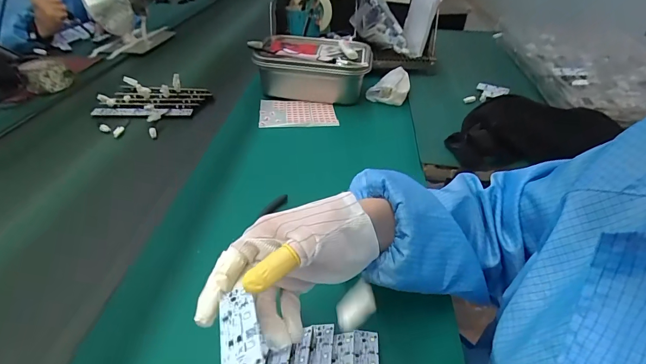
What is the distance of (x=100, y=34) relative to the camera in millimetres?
1089

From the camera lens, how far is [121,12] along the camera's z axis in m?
0.974

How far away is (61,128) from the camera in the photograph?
0.641 metres

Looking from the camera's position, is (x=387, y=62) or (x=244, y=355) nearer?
(x=244, y=355)

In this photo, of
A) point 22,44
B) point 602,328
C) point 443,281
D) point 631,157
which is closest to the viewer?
point 602,328

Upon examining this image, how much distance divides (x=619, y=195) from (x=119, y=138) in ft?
2.348

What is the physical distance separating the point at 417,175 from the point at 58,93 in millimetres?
803

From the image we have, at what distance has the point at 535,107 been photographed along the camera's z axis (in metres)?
0.578

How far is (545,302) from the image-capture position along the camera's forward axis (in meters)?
0.249

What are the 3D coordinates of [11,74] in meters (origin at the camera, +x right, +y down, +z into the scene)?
(-0.661, -0.227, 0.745)

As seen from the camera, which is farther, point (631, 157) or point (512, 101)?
point (512, 101)

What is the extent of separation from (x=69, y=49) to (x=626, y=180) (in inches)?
49.60

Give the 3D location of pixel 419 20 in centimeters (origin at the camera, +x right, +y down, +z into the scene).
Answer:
(25.2, -41.8, 91.2)

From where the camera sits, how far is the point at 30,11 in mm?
995

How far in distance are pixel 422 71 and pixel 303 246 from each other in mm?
729

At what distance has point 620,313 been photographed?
0.608 ft

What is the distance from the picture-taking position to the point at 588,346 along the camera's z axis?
190 millimetres

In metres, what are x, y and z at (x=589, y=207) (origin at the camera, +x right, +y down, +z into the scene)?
(0.186, 0.018, 0.245)

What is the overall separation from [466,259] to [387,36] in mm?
724

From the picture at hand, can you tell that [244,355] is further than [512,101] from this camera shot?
No

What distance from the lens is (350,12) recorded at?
1.074m

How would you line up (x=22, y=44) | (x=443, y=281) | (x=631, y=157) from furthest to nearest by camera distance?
(x=22, y=44) > (x=443, y=281) > (x=631, y=157)

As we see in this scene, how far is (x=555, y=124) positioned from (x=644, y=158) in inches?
15.52
